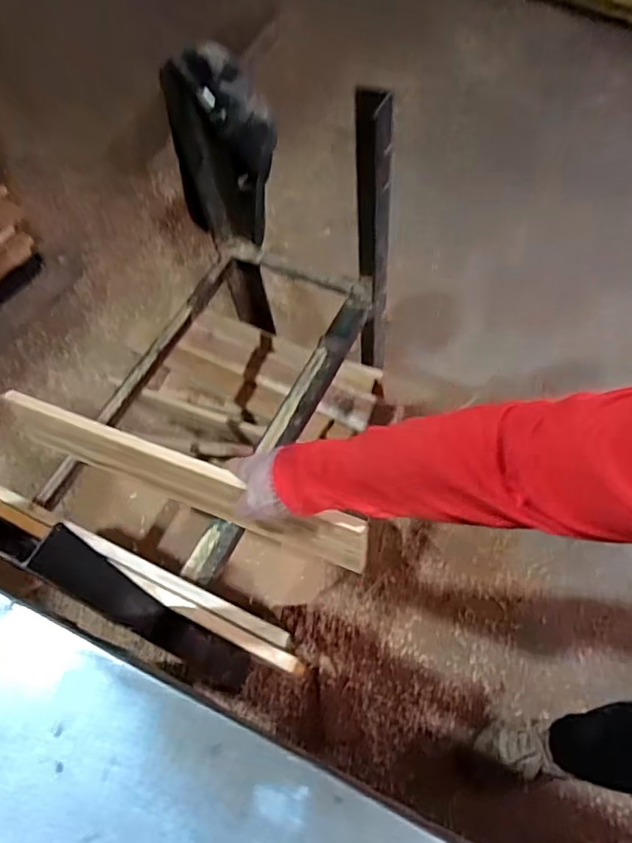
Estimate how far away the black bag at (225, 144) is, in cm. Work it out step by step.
Opposite edges: (207, 42), (253, 244)
True size ≈ 32.9 cm
Apparent size = sqrt((253 - 207)^2 + (244 - 42)^2) = 207 px
Focal length ≈ 550 px
Distance = focal length * true size / apparent size = 550 * 32.9 / 207 = 87.4 cm
